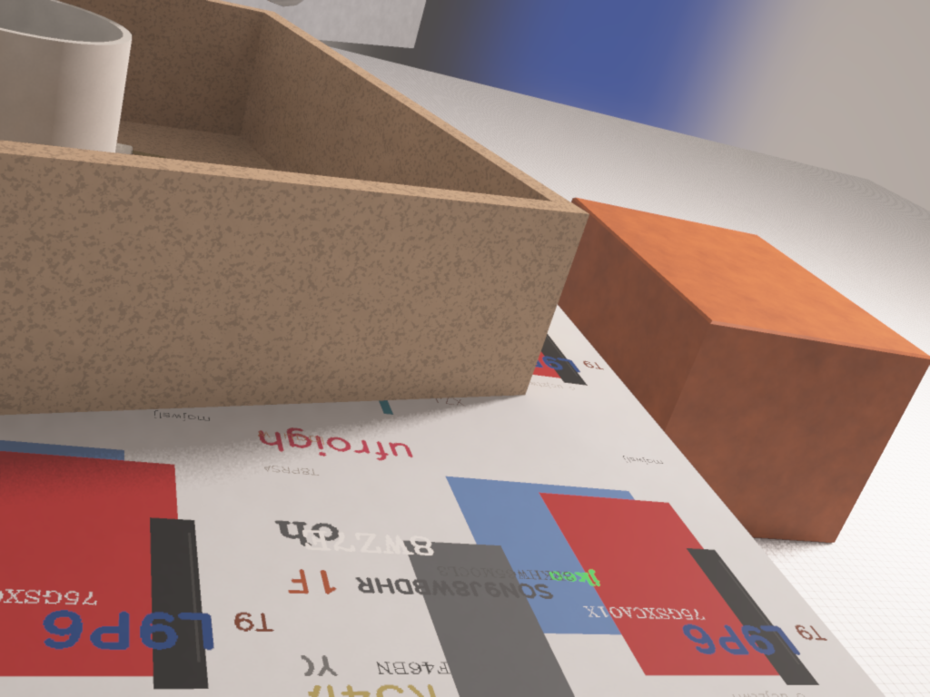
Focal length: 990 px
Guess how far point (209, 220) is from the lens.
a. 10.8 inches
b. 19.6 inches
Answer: a.
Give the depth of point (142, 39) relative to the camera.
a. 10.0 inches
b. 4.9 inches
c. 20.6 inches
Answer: c.
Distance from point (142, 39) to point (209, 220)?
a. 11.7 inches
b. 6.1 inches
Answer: a.
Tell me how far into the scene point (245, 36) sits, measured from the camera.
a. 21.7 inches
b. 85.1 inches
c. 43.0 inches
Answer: a.
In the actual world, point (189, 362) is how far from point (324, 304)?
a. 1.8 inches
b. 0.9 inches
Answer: a.
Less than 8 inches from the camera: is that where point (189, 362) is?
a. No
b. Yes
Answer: a.
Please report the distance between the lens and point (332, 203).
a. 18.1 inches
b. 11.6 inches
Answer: b.
